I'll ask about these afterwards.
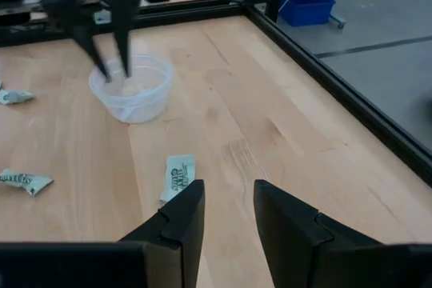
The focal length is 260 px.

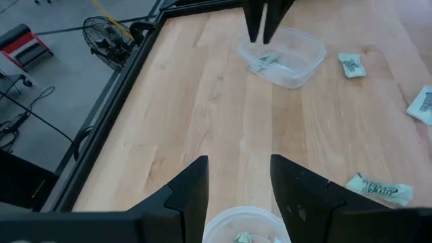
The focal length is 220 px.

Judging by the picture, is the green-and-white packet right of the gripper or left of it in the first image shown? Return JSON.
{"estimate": "left"}
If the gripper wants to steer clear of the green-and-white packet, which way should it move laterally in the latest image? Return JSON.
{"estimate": "left"}
